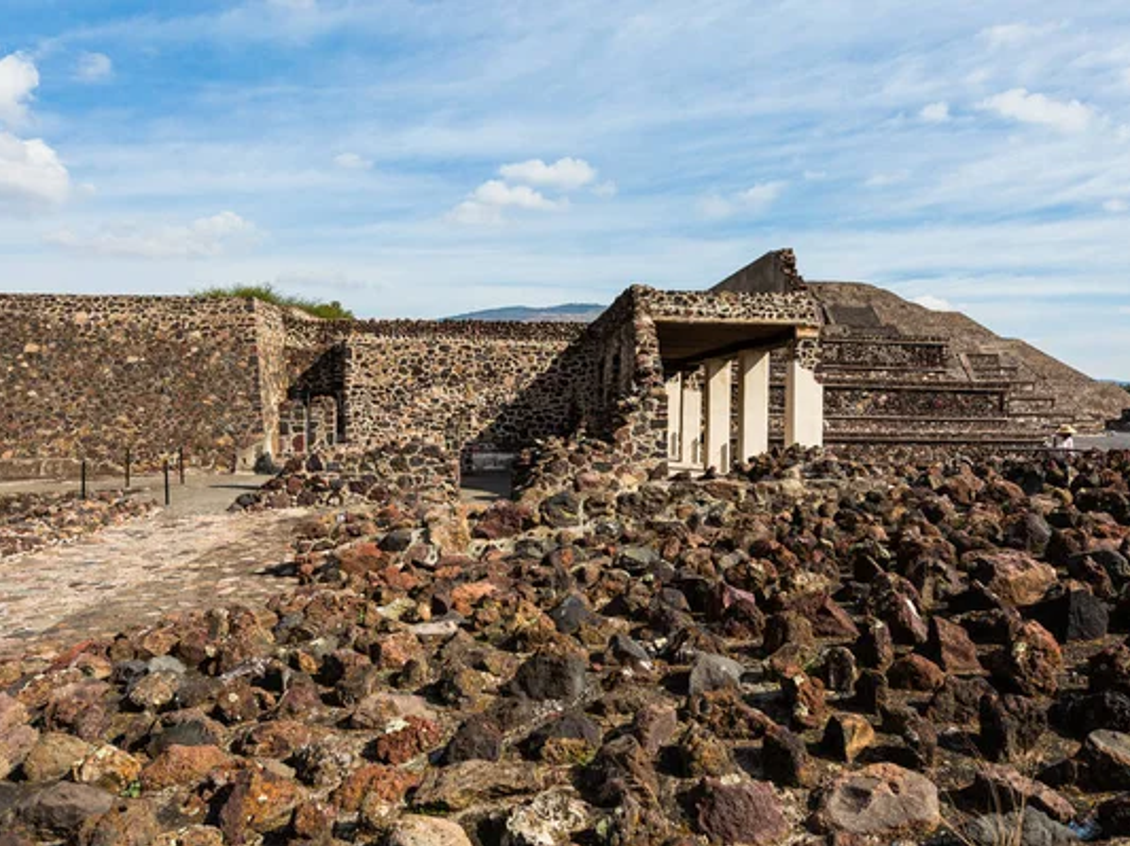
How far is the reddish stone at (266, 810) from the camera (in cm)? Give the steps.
Edge pixels: (270, 770), (234, 845)
True size: about 27.8 cm
Size in the image = sqrt((270 - 234)^2 + (845 - 770)^2) = 83 px
Focal length: about 900 px
Depth = focal length * true size / size in the image = 900 * 27.8 / 83 = 301.4 cm
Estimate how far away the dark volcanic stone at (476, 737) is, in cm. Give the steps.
Edge pixels: (445, 746), (502, 746)
True size: about 21.4 cm
Size in the image = 502 - 445 = 57 px
Depth = focal length * true size / size in the image = 900 * 21.4 / 57 = 337.9 cm
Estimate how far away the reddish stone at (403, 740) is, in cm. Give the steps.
Edge pixels: (377, 760), (437, 724)
True size: about 26.8 cm
Size in the image = sqrt((437 - 377)^2 + (760 - 724)^2) = 70 px
Depth = focal length * true size / size in the image = 900 * 26.8 / 70 = 344.6 cm
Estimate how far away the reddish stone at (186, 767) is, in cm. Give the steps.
Edge pixels: (140, 773), (233, 760)
True size: about 34.3 cm
Size in the image = sqrt((233 - 140)^2 + (773 - 760)^2) = 94 px
Depth = focal length * true size / size in the image = 900 * 34.3 / 94 = 328.4 cm
